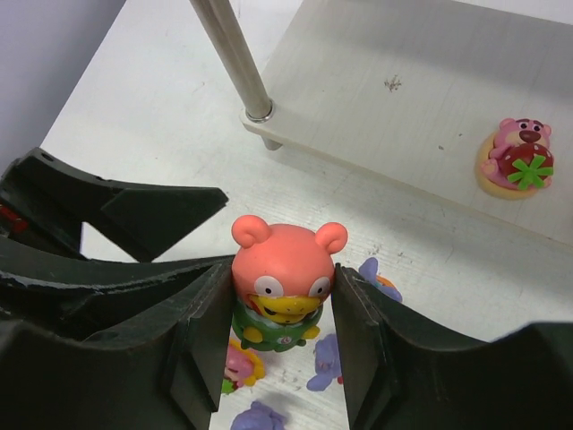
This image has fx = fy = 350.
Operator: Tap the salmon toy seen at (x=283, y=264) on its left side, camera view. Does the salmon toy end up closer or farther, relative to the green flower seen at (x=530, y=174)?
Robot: closer
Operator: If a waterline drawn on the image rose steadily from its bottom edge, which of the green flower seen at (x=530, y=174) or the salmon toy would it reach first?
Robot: the salmon toy
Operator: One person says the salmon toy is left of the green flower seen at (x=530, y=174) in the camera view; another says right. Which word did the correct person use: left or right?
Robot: left
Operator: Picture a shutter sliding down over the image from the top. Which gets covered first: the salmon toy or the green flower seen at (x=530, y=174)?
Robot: the green flower
